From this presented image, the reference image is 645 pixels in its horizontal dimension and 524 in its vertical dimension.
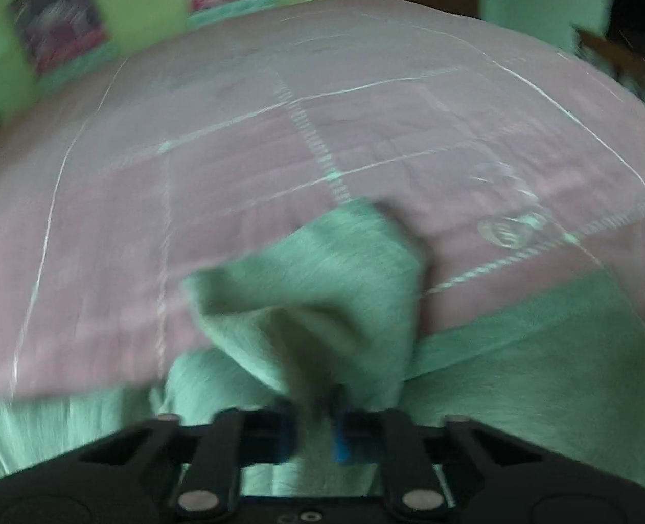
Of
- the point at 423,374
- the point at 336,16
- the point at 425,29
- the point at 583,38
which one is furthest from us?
the point at 583,38

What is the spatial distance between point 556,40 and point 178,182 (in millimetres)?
2398

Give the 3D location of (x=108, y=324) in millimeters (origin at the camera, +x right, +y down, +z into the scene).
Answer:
(-155, 43, 242)

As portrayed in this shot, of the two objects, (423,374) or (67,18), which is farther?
(67,18)

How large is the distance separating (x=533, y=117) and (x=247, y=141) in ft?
1.02

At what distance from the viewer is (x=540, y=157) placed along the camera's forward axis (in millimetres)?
306

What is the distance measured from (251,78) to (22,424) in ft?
1.68

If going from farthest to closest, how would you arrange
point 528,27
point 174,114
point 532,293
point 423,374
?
point 528,27
point 174,114
point 532,293
point 423,374

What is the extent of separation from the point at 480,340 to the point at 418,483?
0.492ft

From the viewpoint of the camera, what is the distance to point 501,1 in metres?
1.89

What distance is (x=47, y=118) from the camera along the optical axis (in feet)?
2.31

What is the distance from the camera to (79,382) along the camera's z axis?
0.695 feet

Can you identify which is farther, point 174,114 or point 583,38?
point 583,38

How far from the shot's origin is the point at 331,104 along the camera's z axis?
40.9cm

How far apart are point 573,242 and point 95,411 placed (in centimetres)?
33.8

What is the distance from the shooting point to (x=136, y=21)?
1.23 m

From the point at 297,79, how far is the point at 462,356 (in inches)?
16.96

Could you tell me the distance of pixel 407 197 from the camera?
28.8 centimetres

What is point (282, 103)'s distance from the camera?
42.8 cm

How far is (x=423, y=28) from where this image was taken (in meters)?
0.61

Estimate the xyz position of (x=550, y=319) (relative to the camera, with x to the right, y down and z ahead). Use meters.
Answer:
(0.134, 0.031, 0.192)

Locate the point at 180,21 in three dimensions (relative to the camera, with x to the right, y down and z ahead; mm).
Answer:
(-586, -1047, 1306)

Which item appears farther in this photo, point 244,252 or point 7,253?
point 7,253
